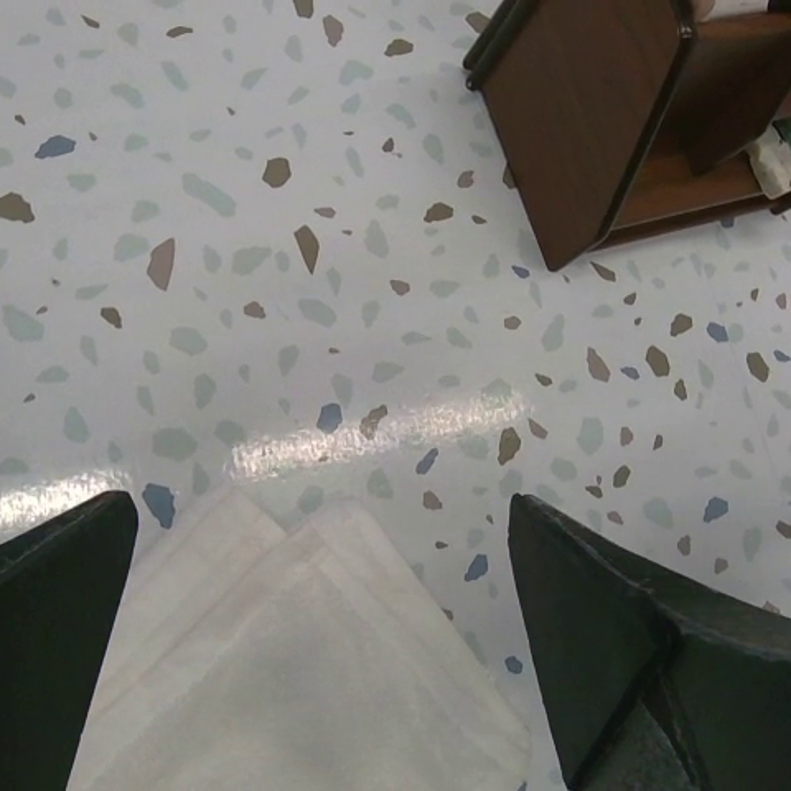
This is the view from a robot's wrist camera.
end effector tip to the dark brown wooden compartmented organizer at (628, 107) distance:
23.9 cm
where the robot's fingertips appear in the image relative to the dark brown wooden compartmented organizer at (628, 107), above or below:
below
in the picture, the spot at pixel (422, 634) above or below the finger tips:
below
